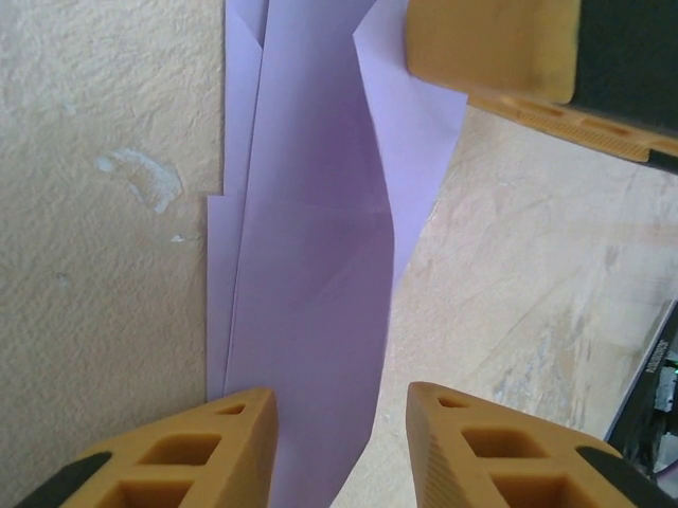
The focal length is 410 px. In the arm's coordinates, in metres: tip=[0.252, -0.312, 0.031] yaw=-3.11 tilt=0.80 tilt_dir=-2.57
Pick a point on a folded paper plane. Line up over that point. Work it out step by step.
Folded paper plane: at (307, 318)
Going straight down, the gripper lands at: (309, 387)
Offset right in the picture ≈ -0.001 m
Offset up in the picture ≈ 0.018 m
Picture right, in the arm's axes = (cos(yaw), sin(yaw)) = (cos(-3.11), sin(-3.11)) = (-1.000, -0.032)
Picture up, in the arm's axes = (-sin(yaw), cos(yaw)) = (0.032, -1.000)
Move = offset right · picture right + offset up · picture up = -0.001 · (-1.000, -0.032) + 0.018 · (0.032, -1.000) = (0.002, -0.018) m
Goal = tip + move = (0.252, -0.312) + (0.002, -0.018) = (0.254, -0.330) m
Length of the move = √(0.002² + (-0.018)²) = 0.018 m
Lined up already (within 0.02 m)? 0.018 < 0.02, so yes
